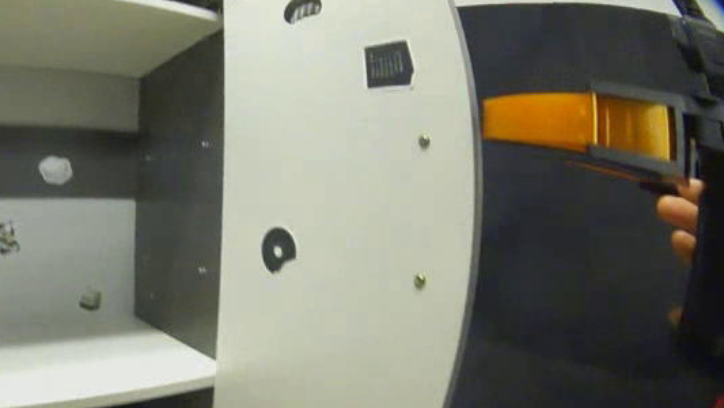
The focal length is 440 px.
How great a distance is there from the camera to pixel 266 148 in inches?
14.47

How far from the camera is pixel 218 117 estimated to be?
17.64 inches

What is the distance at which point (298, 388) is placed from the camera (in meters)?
0.310

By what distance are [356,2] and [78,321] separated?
1.891ft

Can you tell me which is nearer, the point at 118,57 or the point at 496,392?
the point at 118,57

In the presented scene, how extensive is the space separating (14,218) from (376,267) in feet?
1.625

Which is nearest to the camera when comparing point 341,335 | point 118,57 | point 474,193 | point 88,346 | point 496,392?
point 474,193

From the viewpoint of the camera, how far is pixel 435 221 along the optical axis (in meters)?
0.265

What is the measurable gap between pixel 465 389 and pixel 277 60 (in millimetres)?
960

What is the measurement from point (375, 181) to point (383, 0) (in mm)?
155

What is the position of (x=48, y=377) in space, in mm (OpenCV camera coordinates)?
(-278, 178, 288)

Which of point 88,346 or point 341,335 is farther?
point 88,346

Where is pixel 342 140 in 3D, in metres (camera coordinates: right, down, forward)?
(-0.011, -0.051, 0.316)

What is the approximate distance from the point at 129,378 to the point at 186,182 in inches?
10.54

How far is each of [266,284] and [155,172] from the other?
30.4 centimetres

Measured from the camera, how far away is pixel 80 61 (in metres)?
0.498

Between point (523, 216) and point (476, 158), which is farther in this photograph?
point (523, 216)

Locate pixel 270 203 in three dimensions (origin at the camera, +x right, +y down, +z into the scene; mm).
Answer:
(-76, -1, 358)

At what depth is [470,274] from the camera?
9.82 inches

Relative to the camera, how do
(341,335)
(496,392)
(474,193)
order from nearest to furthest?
(474,193) → (341,335) → (496,392)

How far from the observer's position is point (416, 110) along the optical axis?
280mm

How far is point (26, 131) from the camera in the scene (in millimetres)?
465

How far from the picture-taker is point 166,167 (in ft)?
1.711
